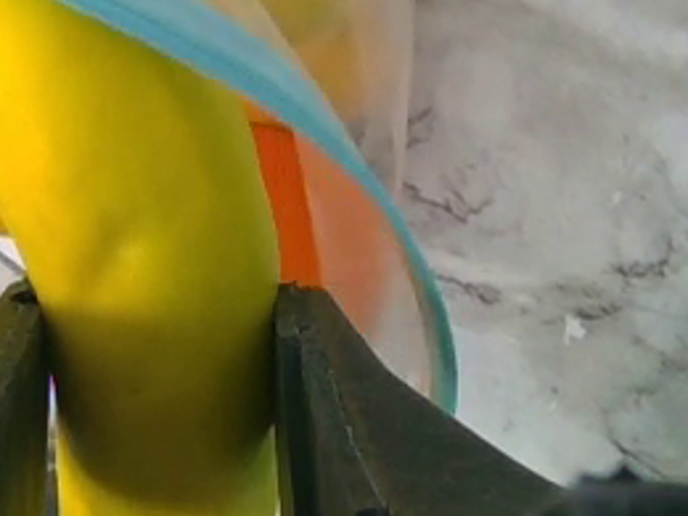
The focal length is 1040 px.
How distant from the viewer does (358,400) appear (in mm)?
99

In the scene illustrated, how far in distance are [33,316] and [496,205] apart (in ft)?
0.692

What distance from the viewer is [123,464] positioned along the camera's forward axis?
0.136 metres

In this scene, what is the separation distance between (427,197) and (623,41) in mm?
77

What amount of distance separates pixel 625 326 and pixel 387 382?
0.222 metres

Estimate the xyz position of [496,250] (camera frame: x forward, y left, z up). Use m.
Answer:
(0.323, -0.045, 0.003)

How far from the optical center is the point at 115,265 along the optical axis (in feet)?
0.403

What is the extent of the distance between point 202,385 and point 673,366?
21.1 cm

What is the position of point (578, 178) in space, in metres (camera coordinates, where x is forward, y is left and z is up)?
(0.302, -0.065, 0.023)

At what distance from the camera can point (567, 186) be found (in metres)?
0.304

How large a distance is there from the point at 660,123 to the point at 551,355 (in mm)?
81

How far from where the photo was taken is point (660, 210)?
0.964ft

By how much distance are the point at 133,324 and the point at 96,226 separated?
1.3 cm

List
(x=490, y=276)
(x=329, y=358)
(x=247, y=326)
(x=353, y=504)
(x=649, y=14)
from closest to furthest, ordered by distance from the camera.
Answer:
(x=353, y=504) < (x=329, y=358) < (x=247, y=326) < (x=649, y=14) < (x=490, y=276)

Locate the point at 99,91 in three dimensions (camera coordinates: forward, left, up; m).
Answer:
(0.118, 0.028, 0.019)

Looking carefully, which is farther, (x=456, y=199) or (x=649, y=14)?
(x=456, y=199)

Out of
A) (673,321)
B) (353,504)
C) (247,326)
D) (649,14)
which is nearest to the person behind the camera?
(353,504)

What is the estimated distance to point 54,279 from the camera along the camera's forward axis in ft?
0.410

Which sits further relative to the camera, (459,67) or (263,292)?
(459,67)

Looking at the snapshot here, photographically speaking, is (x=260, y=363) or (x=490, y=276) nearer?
(x=260, y=363)

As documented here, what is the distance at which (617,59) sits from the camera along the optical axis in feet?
0.930

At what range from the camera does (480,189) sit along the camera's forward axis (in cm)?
31.8

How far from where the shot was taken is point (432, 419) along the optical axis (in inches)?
3.74
